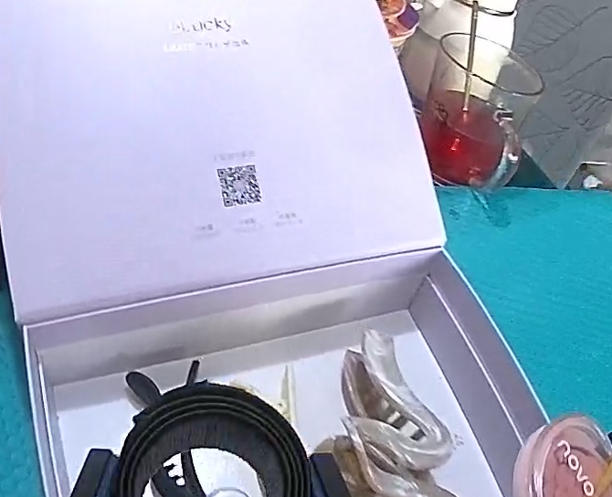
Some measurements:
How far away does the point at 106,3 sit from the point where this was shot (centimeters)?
25.5 centimetres
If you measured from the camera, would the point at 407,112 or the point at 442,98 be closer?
the point at 407,112
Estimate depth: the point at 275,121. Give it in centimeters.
27.6 centimetres
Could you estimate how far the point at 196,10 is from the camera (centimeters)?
27.2 centimetres
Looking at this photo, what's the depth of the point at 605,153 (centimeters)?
151.6 centimetres
